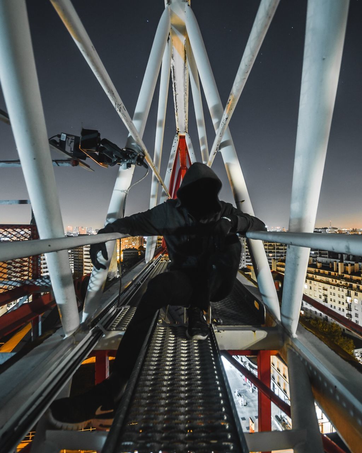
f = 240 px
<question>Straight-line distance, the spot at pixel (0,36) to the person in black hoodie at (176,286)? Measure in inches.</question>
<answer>approximately 46.6 inches</answer>
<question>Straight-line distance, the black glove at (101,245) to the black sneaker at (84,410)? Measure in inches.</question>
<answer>approximately 29.2 inches</answer>
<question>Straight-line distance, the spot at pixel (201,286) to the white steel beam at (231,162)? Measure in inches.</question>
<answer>approximately 44.2 inches</answer>
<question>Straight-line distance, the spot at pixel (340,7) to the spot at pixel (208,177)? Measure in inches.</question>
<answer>approximately 32.2 inches</answer>
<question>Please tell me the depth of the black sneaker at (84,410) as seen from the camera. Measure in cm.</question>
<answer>approximately 89.4 centimetres</answer>
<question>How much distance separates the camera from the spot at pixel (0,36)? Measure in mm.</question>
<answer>approximately 869 millimetres</answer>
